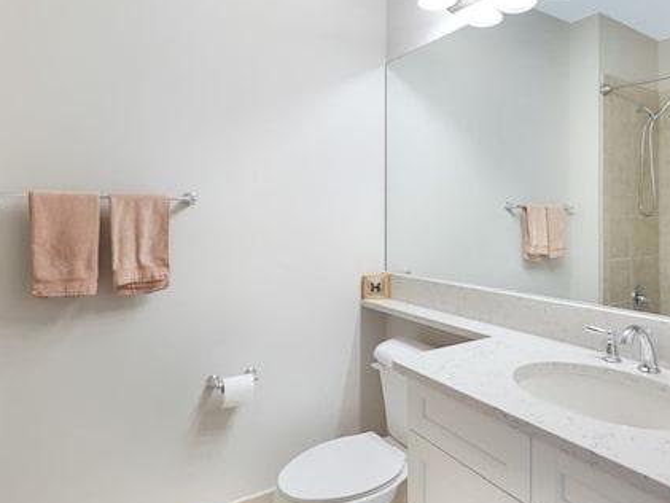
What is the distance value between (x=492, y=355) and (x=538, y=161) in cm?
82

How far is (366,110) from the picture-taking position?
1.96 meters

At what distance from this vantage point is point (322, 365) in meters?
1.91

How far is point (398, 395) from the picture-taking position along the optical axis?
1.65 meters

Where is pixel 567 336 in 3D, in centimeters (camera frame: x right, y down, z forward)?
(72, 26, 121)

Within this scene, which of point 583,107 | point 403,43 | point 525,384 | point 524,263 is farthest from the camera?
point 403,43

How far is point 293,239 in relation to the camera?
181cm

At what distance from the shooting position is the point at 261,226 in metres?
1.74

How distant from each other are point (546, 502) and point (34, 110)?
5.68 feet

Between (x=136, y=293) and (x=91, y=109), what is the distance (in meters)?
0.64

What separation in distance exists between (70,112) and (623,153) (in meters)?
1.77

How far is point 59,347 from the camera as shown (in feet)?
4.79

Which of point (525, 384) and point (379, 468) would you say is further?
point (379, 468)

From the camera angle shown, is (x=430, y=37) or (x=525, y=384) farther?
(x=430, y=37)

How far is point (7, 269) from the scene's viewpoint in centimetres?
139

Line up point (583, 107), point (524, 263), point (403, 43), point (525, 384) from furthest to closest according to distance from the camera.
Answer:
point (403, 43) > point (524, 263) > point (583, 107) > point (525, 384)

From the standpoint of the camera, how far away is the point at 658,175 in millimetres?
1067

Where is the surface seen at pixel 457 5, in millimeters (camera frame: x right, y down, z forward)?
(505, -1005, 1581)

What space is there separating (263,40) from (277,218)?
0.74m

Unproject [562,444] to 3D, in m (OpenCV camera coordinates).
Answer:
(0.39, 0.33, 0.68)

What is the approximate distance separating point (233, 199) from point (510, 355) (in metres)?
1.16

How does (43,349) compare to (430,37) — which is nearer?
(43,349)

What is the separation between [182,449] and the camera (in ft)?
5.43
